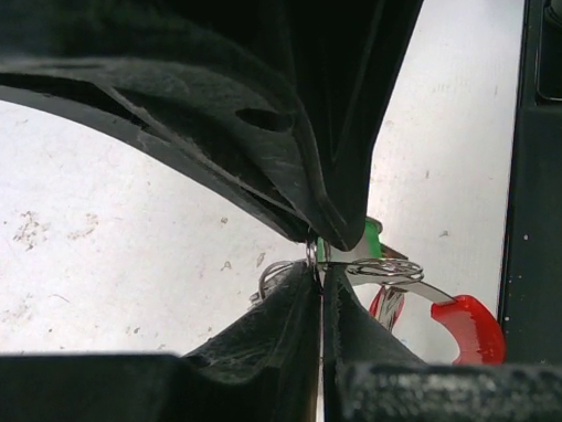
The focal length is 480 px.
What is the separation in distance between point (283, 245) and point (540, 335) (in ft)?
0.56

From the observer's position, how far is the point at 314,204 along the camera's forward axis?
0.345ft

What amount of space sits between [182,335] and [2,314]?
138 mm

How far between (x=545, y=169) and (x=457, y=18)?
17.7cm

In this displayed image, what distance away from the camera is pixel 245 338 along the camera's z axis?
0.284ft

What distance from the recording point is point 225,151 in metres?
0.09

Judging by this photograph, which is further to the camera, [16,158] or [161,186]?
[16,158]

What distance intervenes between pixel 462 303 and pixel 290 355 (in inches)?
3.58

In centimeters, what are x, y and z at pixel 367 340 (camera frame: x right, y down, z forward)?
(1.5, 2.3, 8.3)

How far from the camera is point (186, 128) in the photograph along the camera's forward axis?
7.6 cm

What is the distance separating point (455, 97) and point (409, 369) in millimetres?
373

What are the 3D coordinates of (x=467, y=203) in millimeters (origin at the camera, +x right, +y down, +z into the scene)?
(128, -5, 315)

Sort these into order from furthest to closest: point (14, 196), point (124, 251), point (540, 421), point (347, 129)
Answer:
point (14, 196)
point (124, 251)
point (347, 129)
point (540, 421)

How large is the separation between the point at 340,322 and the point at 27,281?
0.34 m

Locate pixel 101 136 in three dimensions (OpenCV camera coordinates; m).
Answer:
(-0.153, -0.064, 0.431)

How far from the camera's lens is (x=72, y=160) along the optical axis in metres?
0.42

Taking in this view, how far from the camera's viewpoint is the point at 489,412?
0.03 metres

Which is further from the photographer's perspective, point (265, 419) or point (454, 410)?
point (265, 419)

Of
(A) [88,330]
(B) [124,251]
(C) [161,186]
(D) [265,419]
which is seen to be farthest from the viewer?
(C) [161,186]

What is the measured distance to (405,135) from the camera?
358mm

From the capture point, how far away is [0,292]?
0.37m

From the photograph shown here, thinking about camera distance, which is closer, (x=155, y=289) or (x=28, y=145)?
(x=155, y=289)

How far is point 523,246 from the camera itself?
0.948ft
